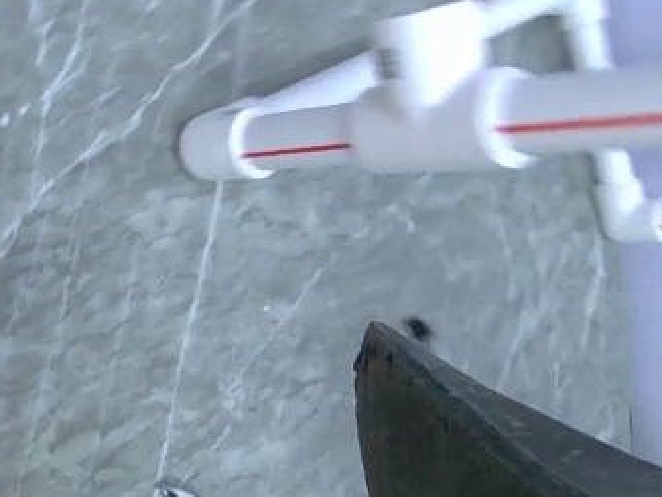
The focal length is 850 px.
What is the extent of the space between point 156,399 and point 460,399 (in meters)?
0.328

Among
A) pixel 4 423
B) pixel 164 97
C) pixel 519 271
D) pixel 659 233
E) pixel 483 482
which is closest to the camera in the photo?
pixel 483 482

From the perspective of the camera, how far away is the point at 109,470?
0.398 meters

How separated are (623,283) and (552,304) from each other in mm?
108

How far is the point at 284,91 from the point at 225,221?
75 mm

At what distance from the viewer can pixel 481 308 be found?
615 mm

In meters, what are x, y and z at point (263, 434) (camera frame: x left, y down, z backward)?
(0.039, 0.102, -0.469)

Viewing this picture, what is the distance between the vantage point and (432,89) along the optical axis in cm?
30.0

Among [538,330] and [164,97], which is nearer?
[164,97]

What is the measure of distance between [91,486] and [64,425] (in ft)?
0.113

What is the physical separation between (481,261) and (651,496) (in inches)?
21.09

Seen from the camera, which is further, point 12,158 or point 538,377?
point 538,377

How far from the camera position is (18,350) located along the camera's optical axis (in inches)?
14.24

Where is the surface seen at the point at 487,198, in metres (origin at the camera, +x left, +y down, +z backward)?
(-0.103, -0.035, -0.618)

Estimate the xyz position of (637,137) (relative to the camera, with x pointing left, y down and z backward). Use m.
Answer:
(-0.084, -0.032, -0.262)

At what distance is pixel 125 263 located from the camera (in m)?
0.403

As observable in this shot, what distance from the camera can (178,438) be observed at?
1.401ft

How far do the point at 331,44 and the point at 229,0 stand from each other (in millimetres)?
79

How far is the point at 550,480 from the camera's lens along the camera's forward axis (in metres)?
0.087

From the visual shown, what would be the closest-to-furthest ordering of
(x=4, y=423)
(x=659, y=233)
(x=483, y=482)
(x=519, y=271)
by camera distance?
(x=483, y=482)
(x=4, y=423)
(x=519, y=271)
(x=659, y=233)

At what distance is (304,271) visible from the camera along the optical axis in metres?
0.491

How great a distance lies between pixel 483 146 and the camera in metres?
0.294

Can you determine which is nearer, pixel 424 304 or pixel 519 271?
pixel 424 304
